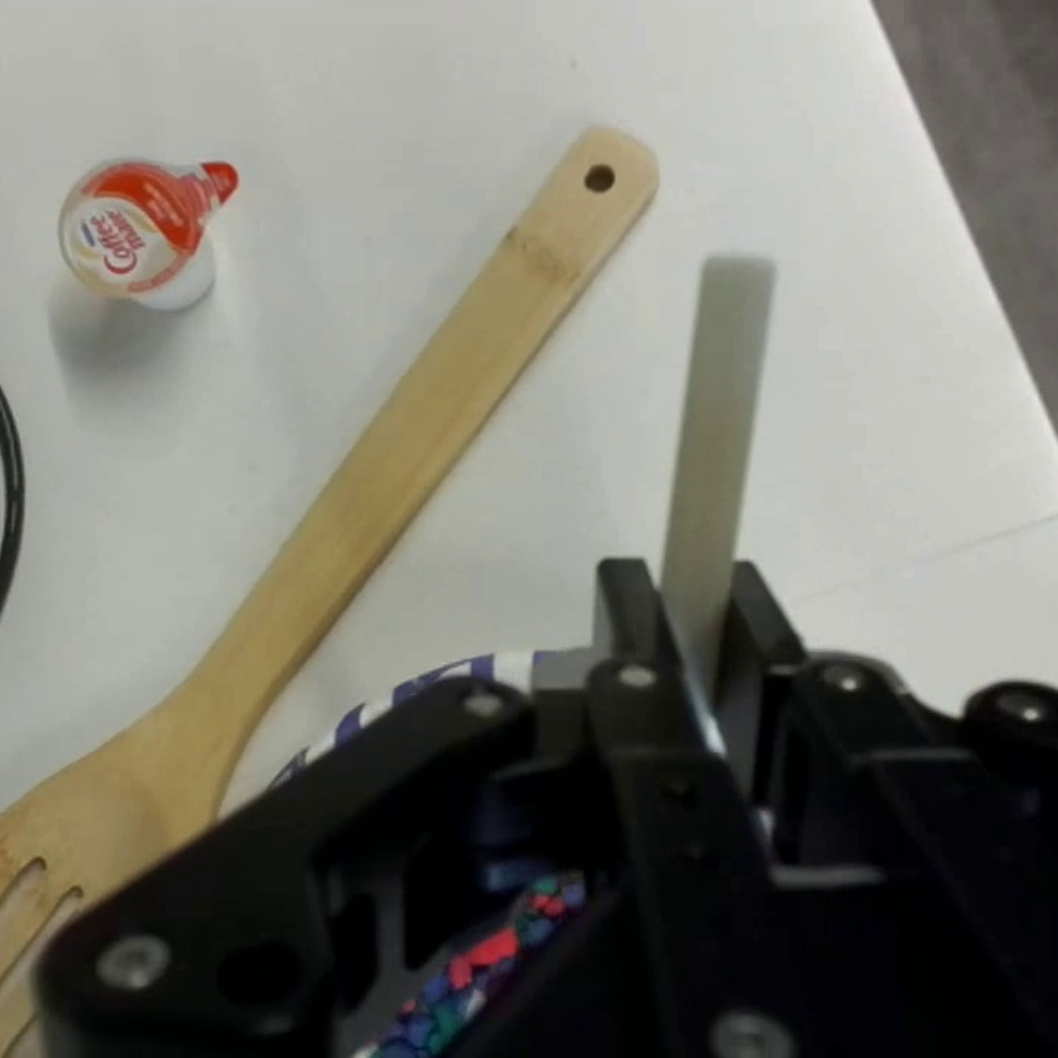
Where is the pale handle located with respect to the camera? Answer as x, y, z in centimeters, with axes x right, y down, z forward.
(3.4, -1.8, 14.8)
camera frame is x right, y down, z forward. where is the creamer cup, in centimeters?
(-8.4, -7.4, 26.8)
